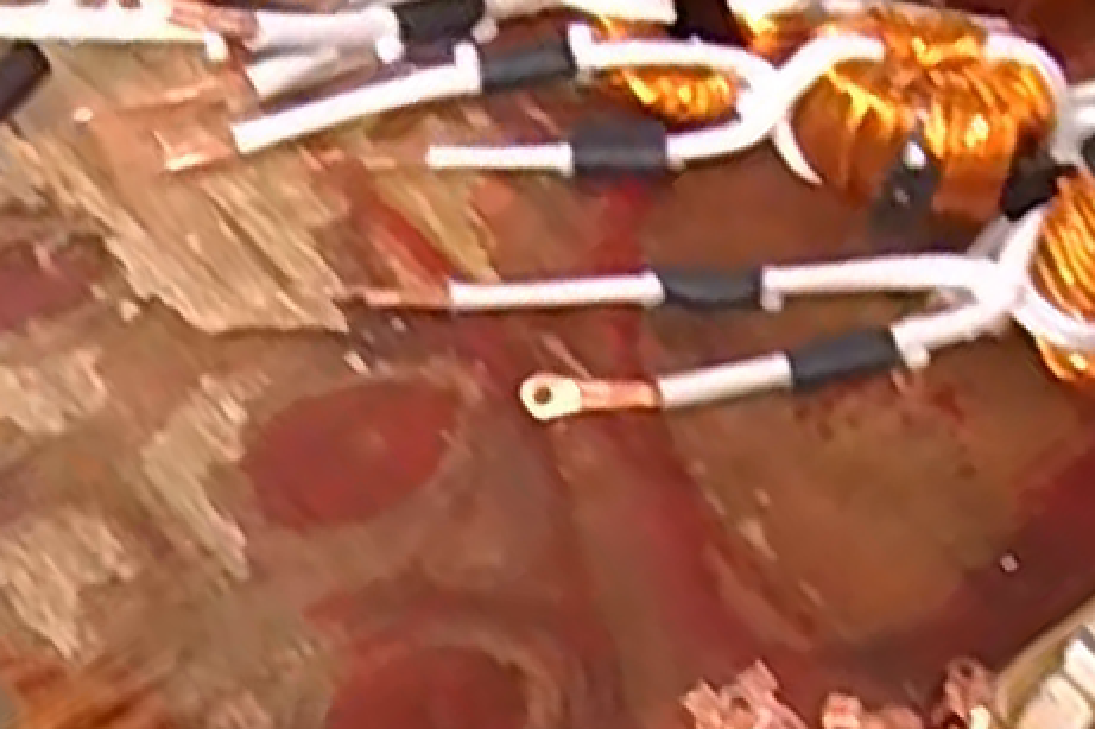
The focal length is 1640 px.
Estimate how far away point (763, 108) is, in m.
0.50
